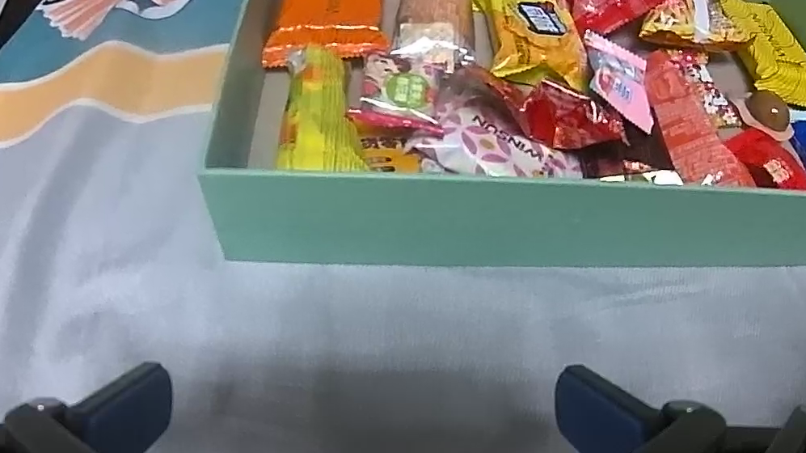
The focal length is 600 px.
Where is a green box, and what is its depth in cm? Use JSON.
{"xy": [563, 222], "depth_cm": 22.9}
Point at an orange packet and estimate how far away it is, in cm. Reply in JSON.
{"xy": [330, 7], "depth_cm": 33.1}
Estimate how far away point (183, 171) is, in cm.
28.9
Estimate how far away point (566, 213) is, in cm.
22.6
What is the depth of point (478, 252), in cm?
24.9
